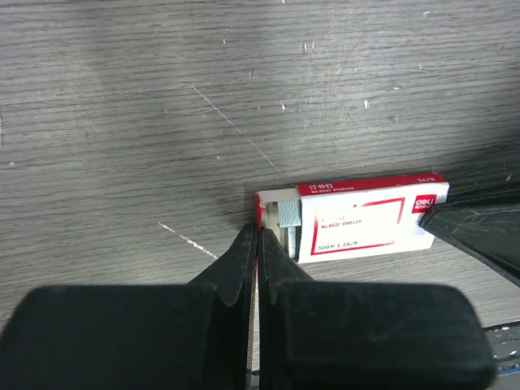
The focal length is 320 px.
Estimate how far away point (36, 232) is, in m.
0.134
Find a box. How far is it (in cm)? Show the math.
Pixel: (356, 218)
Opposite edges: (266, 227), (425, 212)
Size in pixels = √((425 − 266)² + (227 − 212)²) = 160 px
Real size ≈ 7.5 cm
Depth = focal length × real size / size in pixels = 320 × 7.5 / 160 = 15.0 cm
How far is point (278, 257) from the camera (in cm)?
10.3
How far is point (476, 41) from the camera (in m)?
0.124
